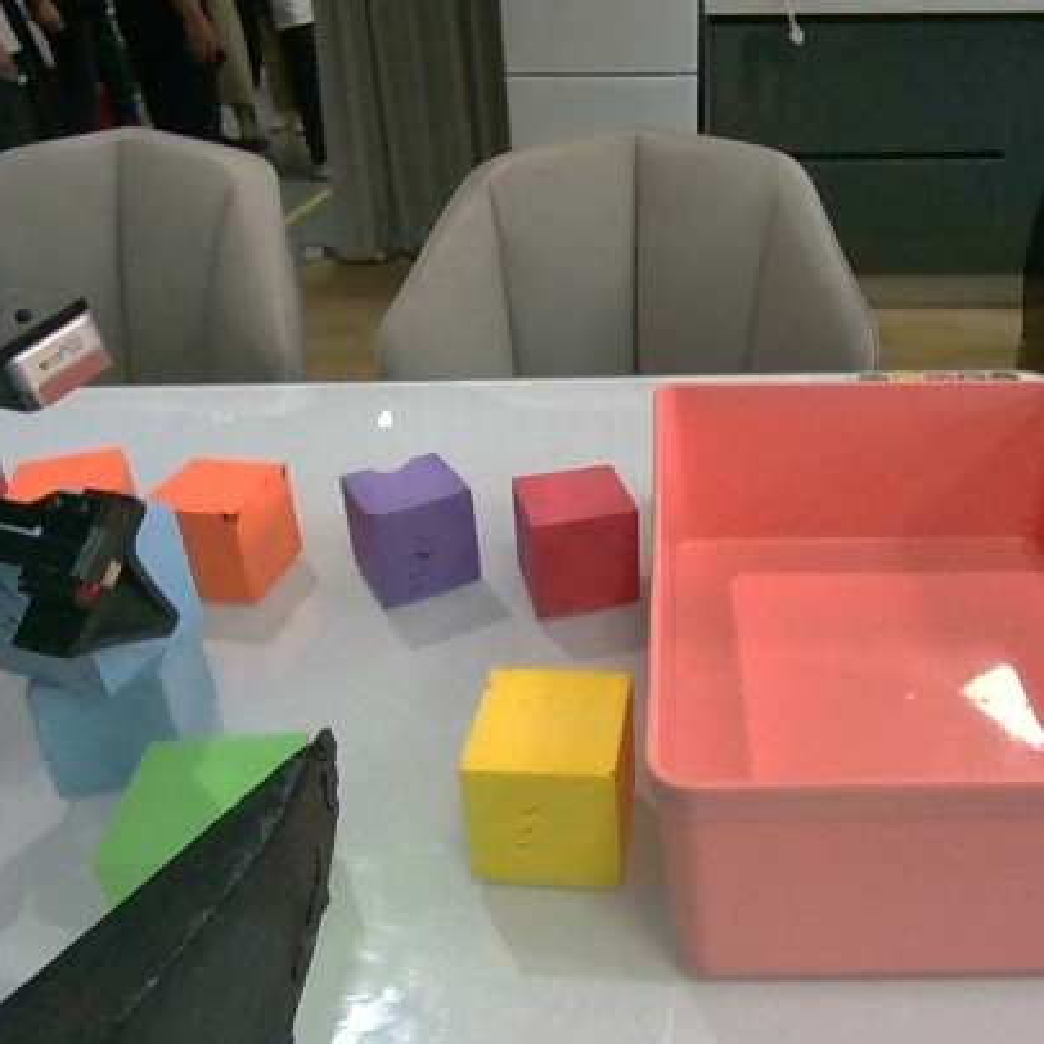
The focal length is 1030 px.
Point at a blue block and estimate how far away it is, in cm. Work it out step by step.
Position in the image: (96, 739)
Edges: (43, 747), (214, 692)
Span in the image = sqrt((214 - 43)^2 + (747 - 692)^2) = 180 px
Physical span: about 7.7 cm
Distance from the camera = focal length * physical span / span in the image = 1030 * 7.7 / 180 = 44.1 cm
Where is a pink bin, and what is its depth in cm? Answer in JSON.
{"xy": [952, 631], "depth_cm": 55.7}
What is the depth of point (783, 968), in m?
0.37
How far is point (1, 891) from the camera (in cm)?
41.4
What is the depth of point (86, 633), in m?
0.37
